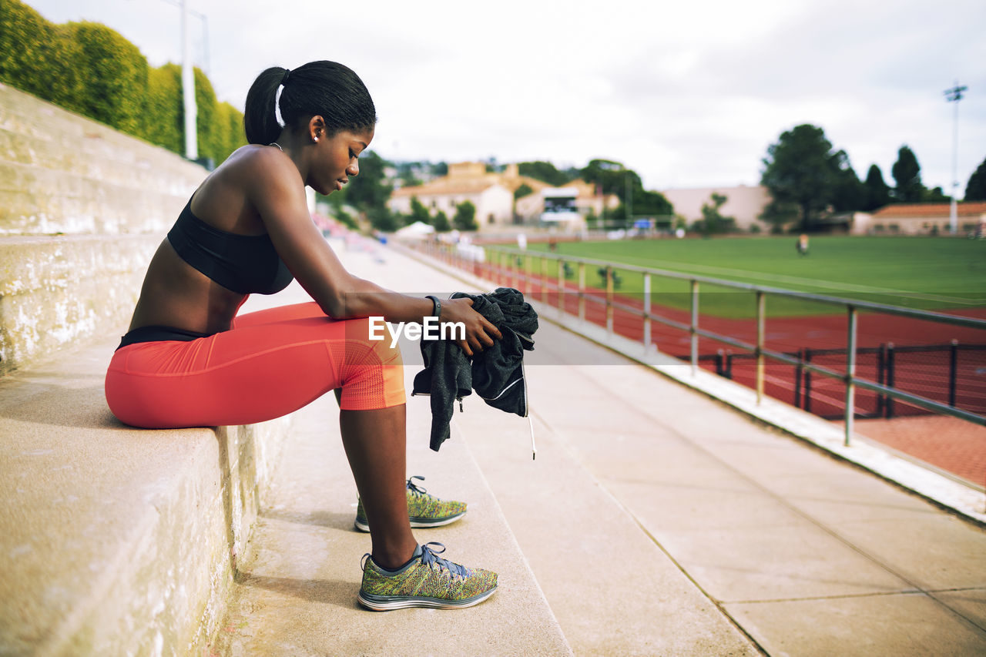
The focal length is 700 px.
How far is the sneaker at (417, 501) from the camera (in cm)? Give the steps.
Edge pixels: (356, 512), (466, 504)
Physical size across the view ≈ 33.7 cm
Size in pixels = sqrt((466 - 356)^2 + (512 - 504)^2) = 110 px
Depth = focal length * physical size / size in pixels = 700 * 33.7 / 110 = 214.5 cm
